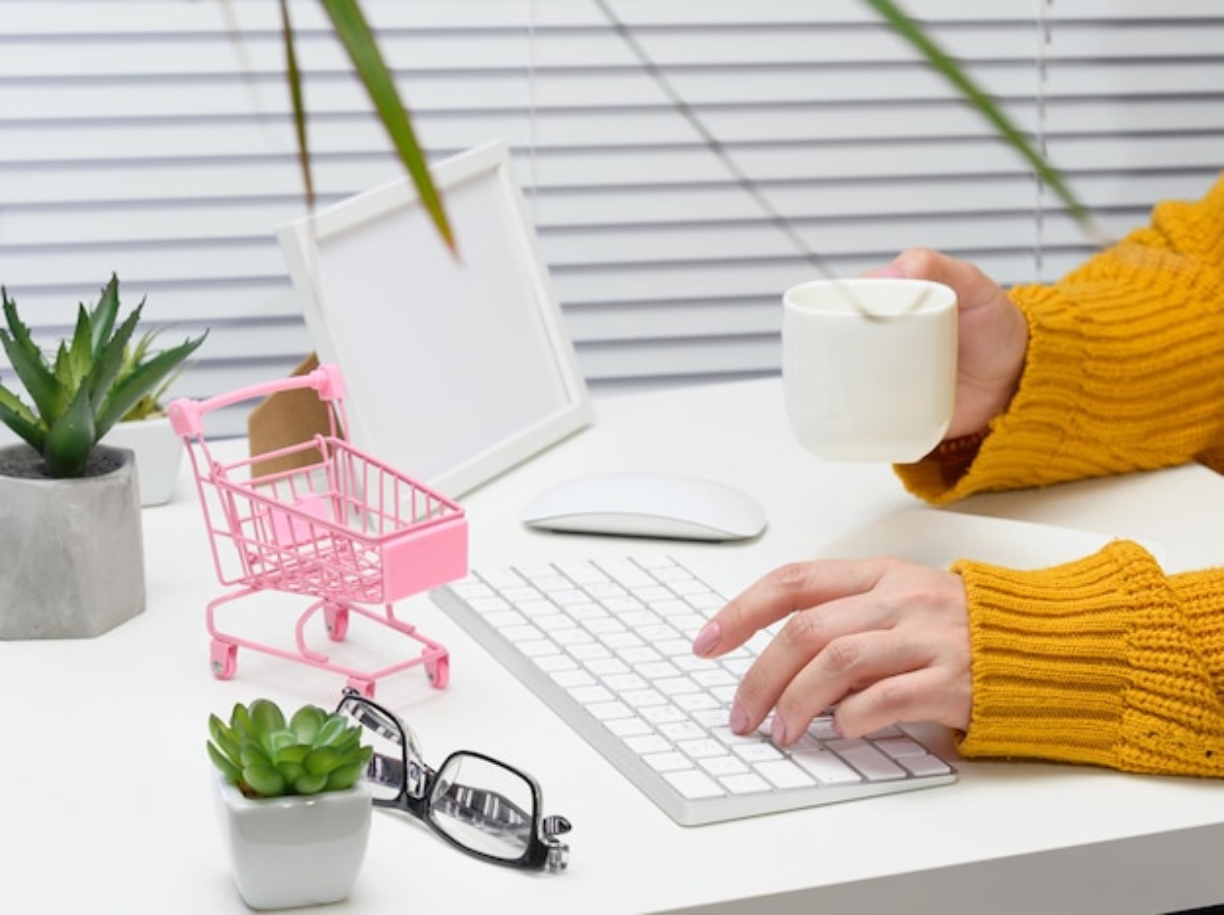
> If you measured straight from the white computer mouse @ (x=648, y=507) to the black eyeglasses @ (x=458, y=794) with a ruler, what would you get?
32.3cm.
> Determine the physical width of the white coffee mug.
8.0cm.
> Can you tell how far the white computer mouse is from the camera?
129.4cm.
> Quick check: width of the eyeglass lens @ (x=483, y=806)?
4.3cm.
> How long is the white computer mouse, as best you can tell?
11.5cm.
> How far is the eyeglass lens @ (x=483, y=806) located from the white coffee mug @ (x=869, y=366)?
33.3cm.
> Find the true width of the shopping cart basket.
11.2cm.
